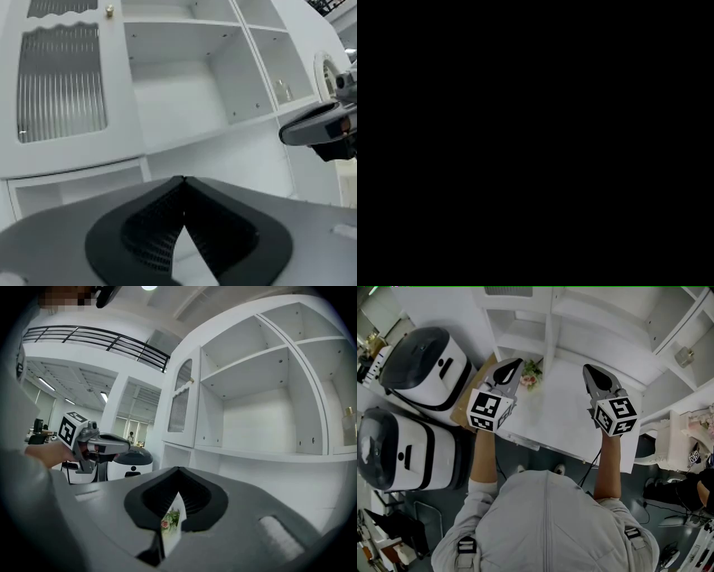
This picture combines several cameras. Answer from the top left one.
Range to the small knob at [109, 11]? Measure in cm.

28.6 centimeters

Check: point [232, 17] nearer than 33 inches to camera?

yes

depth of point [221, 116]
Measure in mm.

671 millimeters

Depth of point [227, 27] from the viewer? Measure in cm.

44.2 centimeters

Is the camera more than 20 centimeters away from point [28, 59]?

yes

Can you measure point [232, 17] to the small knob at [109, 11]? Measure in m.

0.421 meters

